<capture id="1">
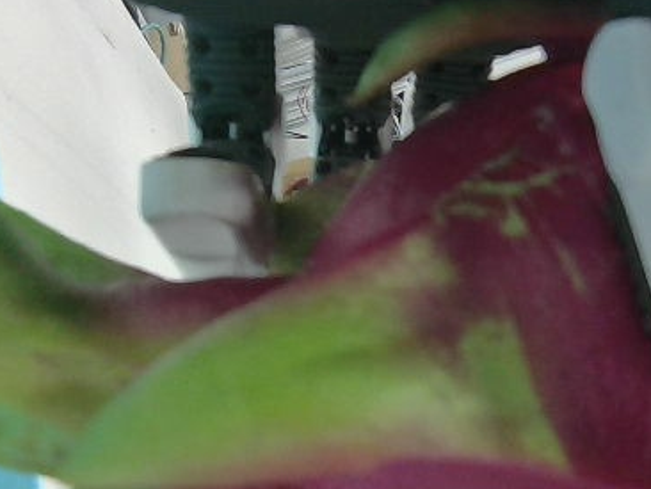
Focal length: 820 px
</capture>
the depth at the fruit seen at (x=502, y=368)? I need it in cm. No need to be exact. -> The depth at the fruit seen at (x=502, y=368) is 9 centimeters.
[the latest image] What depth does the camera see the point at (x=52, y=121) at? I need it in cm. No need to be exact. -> The distance from the camera to the point at (x=52, y=121) is 75 centimeters.
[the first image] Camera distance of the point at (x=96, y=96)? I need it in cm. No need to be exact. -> The depth of the point at (x=96, y=96) is 92 centimeters.
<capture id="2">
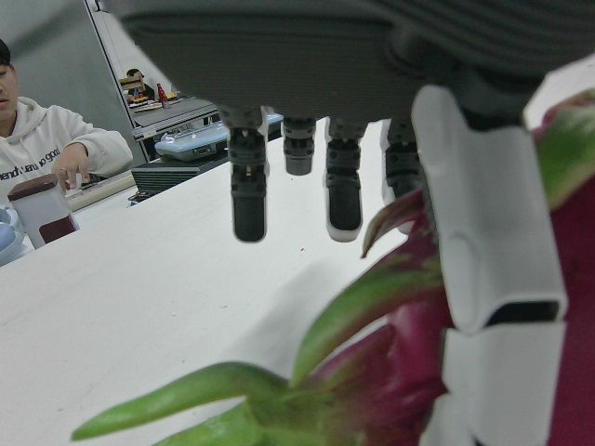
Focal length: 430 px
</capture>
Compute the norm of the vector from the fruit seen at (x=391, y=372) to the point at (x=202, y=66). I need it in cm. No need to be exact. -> The fruit seen at (x=391, y=372) and the point at (x=202, y=66) are 10 centimeters apart.
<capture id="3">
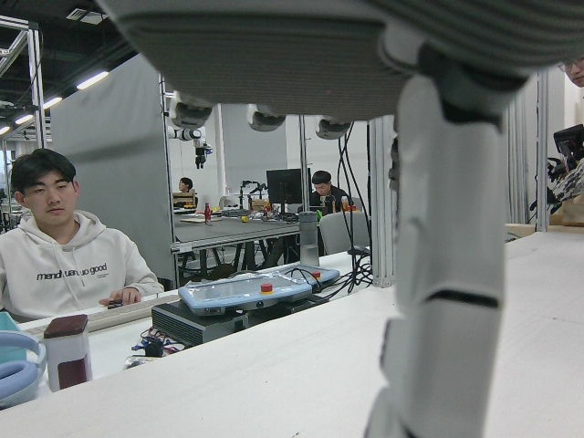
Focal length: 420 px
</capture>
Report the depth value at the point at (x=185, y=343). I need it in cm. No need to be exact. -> The depth at the point at (x=185, y=343) is 92 centimeters.
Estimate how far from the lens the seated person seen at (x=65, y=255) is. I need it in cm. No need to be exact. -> The distance from the camera to the seated person seen at (x=65, y=255) is 145 centimeters.
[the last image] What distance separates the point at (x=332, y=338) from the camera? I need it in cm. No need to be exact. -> Measured from the camera, the point at (x=332, y=338) is 75 centimeters away.
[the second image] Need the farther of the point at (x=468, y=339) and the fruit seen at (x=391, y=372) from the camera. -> Given the point at (x=468, y=339) and the fruit seen at (x=391, y=372), the farther one from the lens is the fruit seen at (x=391, y=372).
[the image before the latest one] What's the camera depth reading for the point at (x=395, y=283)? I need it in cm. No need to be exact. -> The distance between the lens and the point at (x=395, y=283) is 12 centimeters.
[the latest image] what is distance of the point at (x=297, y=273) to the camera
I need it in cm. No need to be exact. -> The z-distance from the camera to the point at (x=297, y=273) is 136 centimeters.
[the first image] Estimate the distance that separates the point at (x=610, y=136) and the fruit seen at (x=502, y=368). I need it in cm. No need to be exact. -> Between the point at (x=610, y=136) and the fruit seen at (x=502, y=368), the distance is 3 centimeters.
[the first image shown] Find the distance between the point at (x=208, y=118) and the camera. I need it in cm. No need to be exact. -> In camera coordinates, the point at (x=208, y=118) has a depth of 14 centimeters.
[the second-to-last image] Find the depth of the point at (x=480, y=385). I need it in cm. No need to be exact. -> From where the picture was taken, the point at (x=480, y=385) is about 8 centimeters away.
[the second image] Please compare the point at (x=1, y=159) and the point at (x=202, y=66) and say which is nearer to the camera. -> Comparing the point at (x=1, y=159) with the point at (x=202, y=66), the nearer to the camera is the point at (x=202, y=66).
